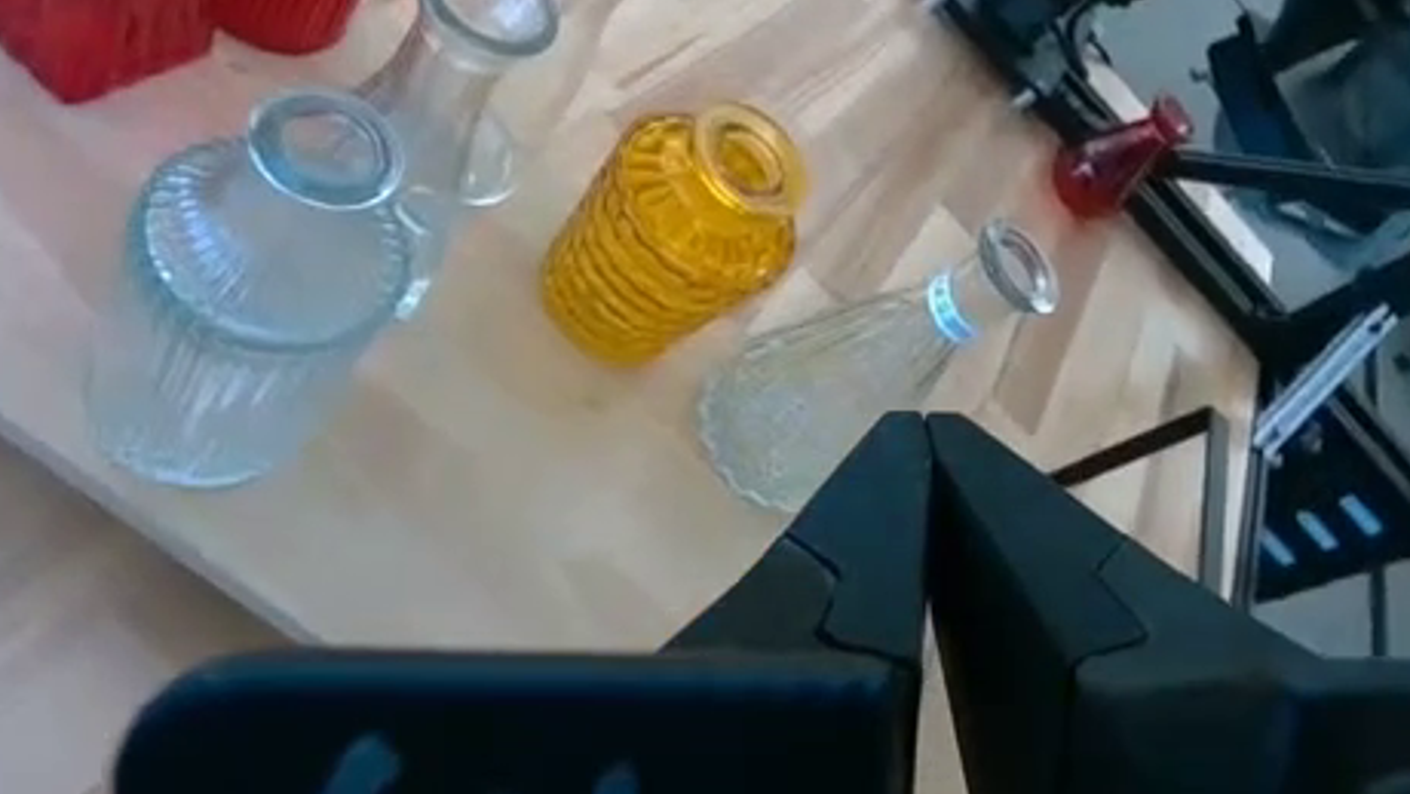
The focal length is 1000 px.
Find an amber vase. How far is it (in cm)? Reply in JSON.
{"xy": [675, 240], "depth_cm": 32.2}
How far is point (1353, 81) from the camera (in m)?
2.489
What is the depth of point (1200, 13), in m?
2.677
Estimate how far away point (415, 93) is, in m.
0.263
